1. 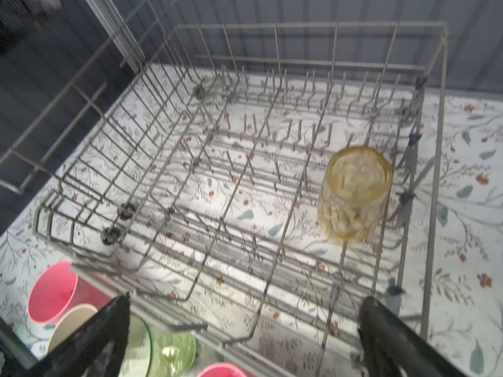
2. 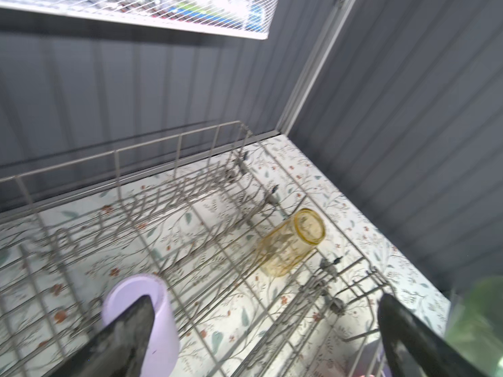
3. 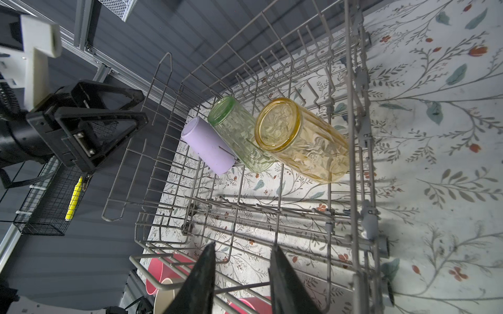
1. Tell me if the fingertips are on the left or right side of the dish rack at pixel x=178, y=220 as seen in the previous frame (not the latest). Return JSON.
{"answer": "right"}
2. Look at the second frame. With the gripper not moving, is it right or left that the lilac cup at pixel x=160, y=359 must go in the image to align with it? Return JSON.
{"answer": "right"}
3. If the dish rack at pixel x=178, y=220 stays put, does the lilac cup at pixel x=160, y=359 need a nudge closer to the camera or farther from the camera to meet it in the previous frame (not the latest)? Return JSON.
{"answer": "farther"}
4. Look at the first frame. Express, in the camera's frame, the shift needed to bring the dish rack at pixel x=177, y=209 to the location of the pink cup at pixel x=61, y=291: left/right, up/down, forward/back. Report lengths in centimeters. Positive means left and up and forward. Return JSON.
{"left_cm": 16.0, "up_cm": -11.2, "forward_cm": -8.8}
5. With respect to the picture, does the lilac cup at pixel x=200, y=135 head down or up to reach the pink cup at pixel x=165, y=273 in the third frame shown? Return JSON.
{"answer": "down"}
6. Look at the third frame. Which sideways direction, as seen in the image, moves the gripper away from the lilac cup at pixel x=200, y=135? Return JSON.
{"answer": "right"}
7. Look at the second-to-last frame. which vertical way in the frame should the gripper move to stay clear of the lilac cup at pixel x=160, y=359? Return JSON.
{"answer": "up"}
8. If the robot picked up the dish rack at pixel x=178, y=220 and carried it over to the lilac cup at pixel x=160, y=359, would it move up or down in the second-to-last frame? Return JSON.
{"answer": "down"}
